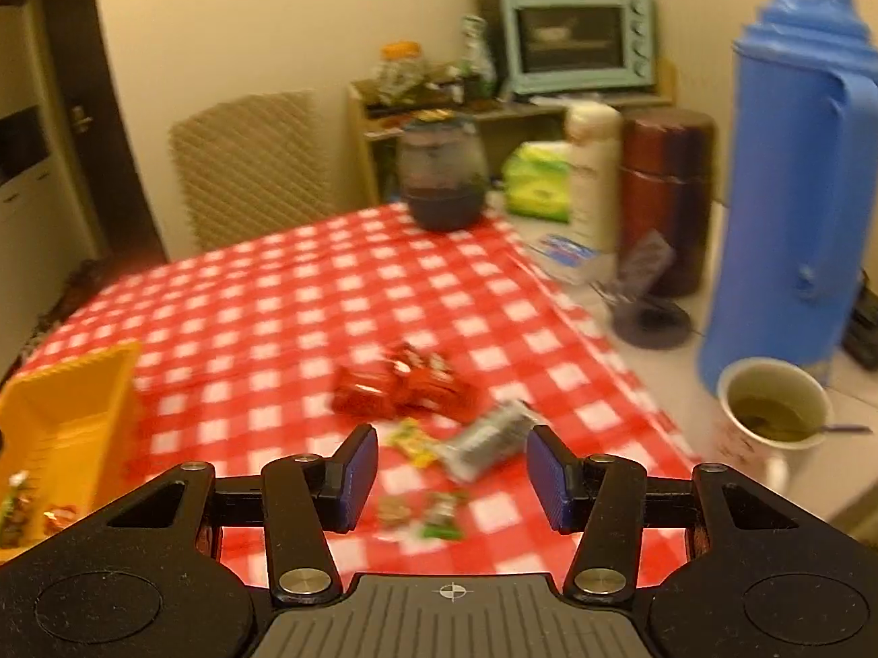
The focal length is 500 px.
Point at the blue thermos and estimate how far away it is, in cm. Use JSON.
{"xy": [790, 173], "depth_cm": 26.8}
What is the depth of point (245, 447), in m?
0.42
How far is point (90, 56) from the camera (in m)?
2.30
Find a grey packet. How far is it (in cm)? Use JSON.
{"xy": [487, 439], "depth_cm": 37.1}
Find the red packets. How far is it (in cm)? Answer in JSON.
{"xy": [407, 382], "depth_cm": 43.8}
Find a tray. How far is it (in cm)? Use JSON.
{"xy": [63, 429], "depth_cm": 44.8}
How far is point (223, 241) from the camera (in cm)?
133.3
